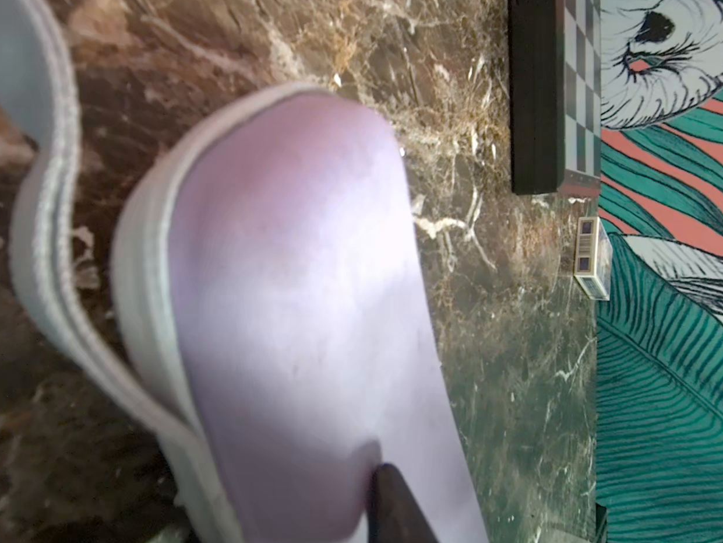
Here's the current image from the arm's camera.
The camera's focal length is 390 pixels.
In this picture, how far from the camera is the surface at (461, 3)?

~22.1 cm.

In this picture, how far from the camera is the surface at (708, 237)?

~56.5 cm.

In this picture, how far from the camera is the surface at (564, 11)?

~27.6 cm.

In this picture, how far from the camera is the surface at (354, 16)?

~14.6 cm.

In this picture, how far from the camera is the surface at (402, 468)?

~12.0 cm.

